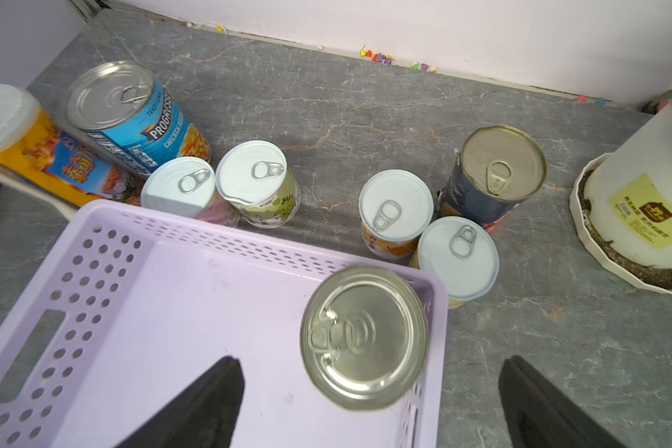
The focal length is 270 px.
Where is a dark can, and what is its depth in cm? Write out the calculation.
Location: (498, 175)
Edge pixels: (455, 162), (531, 194)
Apparent size = √((531 − 455)² + (194 − 162)²) = 82 px
Real size ≈ 6.7 cm
Distance from the camera = focal length × real size ÷ apparent size = 270 × 6.7 ÷ 82 = 22.1 cm
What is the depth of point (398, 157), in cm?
37.0
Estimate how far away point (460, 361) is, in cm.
27.6
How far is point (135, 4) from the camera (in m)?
0.481
